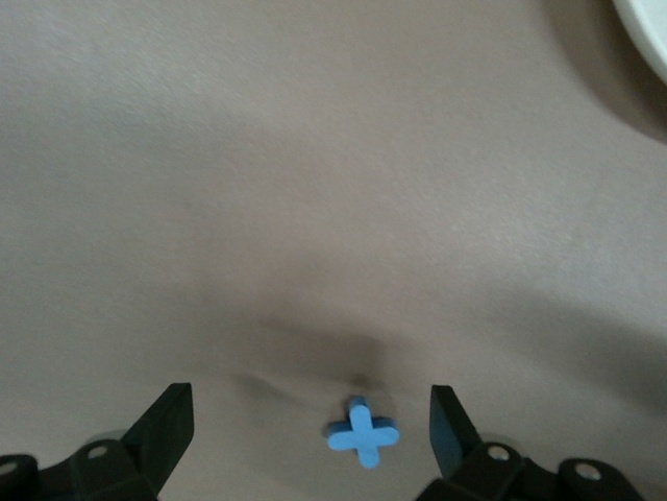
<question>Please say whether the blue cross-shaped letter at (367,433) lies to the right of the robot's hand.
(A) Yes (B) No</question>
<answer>A</answer>
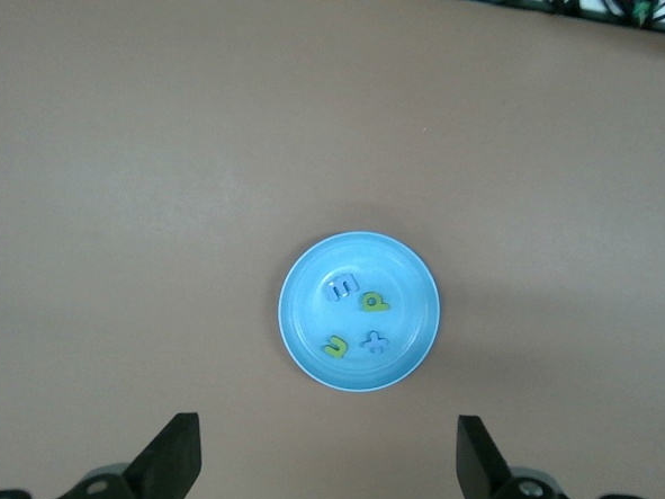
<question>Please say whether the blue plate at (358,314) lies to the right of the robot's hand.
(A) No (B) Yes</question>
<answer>B</answer>
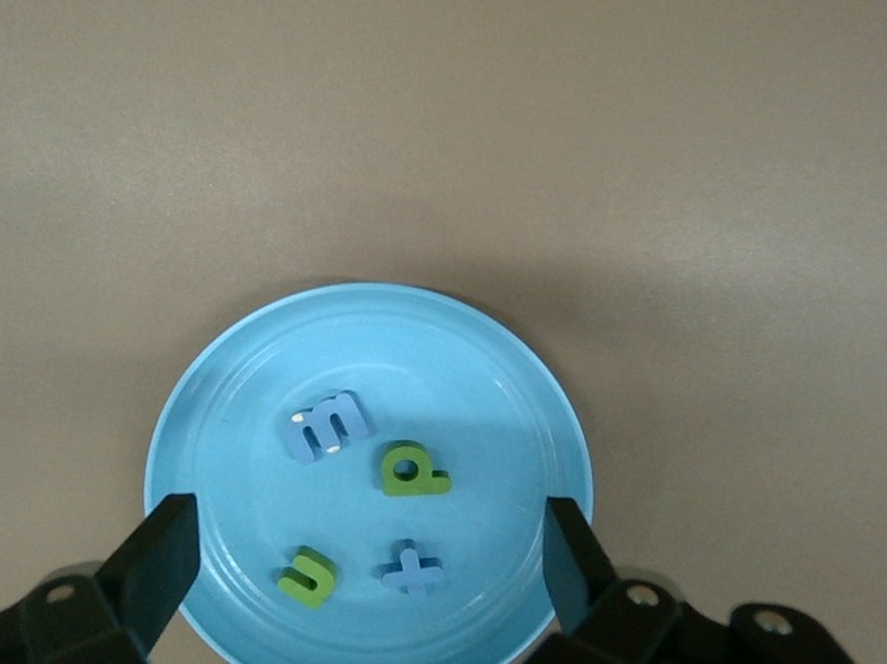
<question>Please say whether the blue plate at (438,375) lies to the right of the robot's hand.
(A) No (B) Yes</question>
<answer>B</answer>
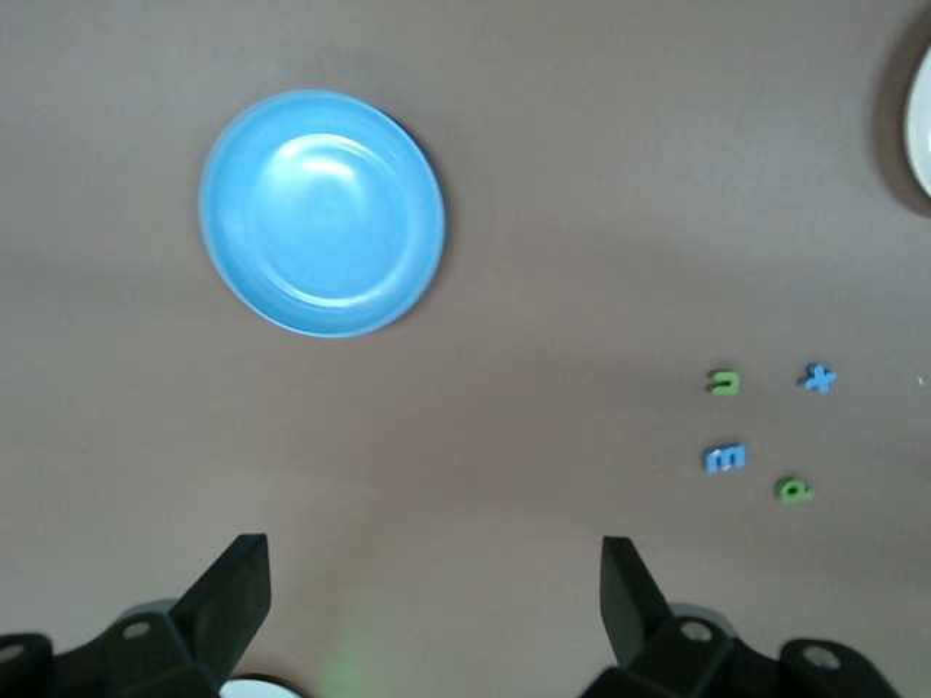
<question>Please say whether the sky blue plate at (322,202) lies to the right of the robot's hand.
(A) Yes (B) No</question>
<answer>B</answer>
